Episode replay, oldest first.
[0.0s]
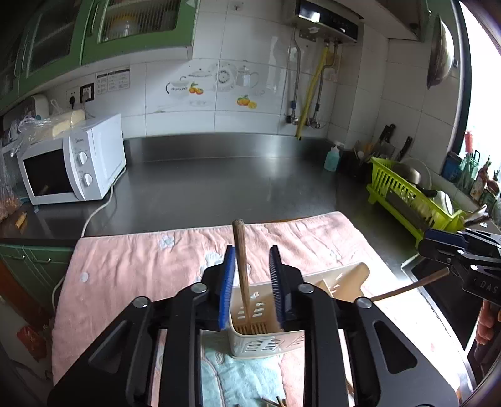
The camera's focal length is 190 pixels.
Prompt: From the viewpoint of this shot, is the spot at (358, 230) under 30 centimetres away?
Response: No

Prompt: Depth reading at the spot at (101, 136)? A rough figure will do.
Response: 47 centimetres

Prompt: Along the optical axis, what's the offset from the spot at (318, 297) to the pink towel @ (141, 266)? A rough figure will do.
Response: 27 centimetres

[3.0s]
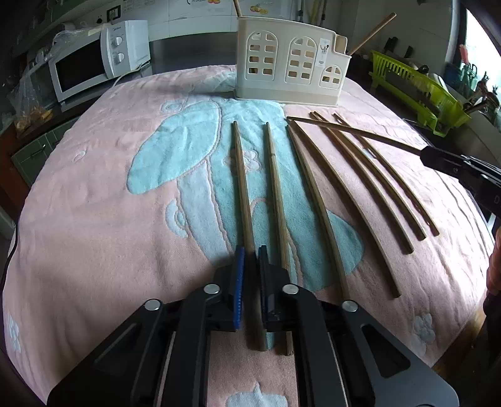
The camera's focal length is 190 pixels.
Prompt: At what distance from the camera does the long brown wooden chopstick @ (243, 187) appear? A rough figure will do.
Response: 17 centimetres

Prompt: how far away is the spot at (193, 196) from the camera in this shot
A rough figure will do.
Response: 16 centimetres

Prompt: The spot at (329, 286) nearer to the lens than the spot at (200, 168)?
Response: Yes

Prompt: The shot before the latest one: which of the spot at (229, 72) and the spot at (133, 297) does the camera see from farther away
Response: The spot at (229, 72)

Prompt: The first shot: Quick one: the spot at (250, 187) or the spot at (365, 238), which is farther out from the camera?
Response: The spot at (250, 187)

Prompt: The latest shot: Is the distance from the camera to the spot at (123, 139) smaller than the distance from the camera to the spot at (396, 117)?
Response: Yes

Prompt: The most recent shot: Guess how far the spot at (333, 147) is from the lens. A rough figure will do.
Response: 22 centimetres

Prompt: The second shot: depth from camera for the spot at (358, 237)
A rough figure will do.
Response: 14 centimetres

